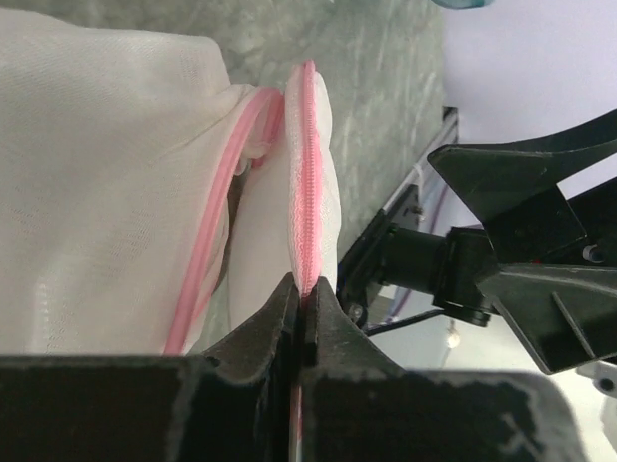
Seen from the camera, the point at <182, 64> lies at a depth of 18.7 cm.
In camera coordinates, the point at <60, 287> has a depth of 17.4 cm.
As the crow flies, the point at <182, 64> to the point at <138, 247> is 8.1 cm.
